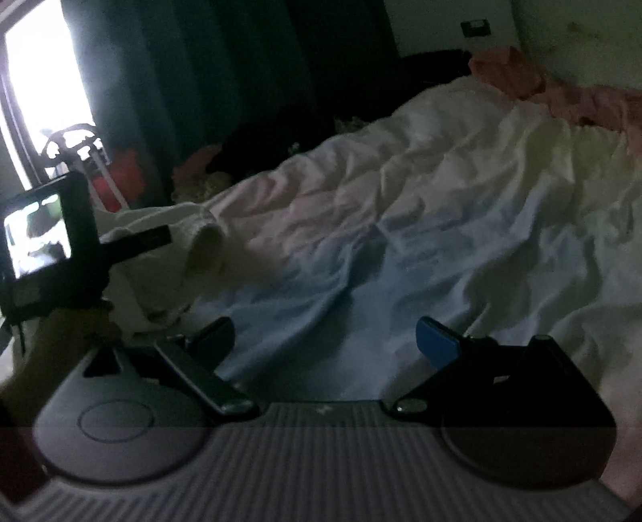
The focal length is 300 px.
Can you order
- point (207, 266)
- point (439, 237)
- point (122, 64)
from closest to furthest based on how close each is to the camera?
point (439, 237) < point (207, 266) < point (122, 64)

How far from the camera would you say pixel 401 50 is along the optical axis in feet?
4.79

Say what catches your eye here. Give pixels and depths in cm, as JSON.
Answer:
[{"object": "garment", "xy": [189, 240], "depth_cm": 34.7}]

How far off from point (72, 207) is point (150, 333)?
17.8 centimetres

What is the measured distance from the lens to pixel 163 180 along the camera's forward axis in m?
1.31

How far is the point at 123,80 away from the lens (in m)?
1.03

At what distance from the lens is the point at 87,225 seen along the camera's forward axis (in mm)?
186

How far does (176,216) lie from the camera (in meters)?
0.37

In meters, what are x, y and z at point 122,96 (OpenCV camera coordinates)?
(-1.008, -0.766, 1.062)

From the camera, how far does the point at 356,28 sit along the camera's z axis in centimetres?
134.2

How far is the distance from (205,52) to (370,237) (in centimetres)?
142.9

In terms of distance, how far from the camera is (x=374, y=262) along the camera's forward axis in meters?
0.29

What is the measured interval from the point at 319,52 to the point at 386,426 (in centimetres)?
169.4

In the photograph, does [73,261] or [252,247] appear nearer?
[73,261]

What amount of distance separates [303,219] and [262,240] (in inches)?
2.44

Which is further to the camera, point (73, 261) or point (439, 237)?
point (439, 237)

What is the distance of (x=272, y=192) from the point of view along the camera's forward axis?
0.49 meters

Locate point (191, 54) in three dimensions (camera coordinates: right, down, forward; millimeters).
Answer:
(-670, -976, 1120)
